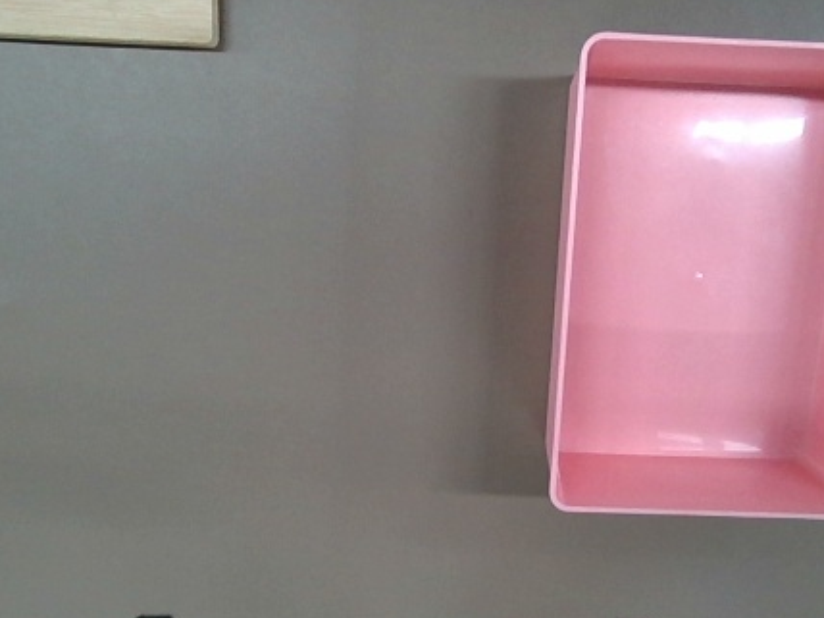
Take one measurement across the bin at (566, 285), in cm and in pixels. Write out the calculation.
Physical size ≈ 32.1 cm
Edge pixels: (735, 517), (764, 42)
Size in the image = sqrt((764 - 735)^2 + (517 - 42)^2) = 476 px
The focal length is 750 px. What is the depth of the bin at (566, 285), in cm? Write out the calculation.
Depth = focal length * physical size / size in the image = 750 * 32.1 / 476 = 50.6 cm
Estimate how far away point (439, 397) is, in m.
0.616
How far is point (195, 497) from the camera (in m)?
0.634
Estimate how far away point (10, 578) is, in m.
0.650
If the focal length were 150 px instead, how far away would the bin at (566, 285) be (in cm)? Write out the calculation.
Depth = focal length * physical size / size in the image = 150 * 32.1 / 476 = 10.1 cm
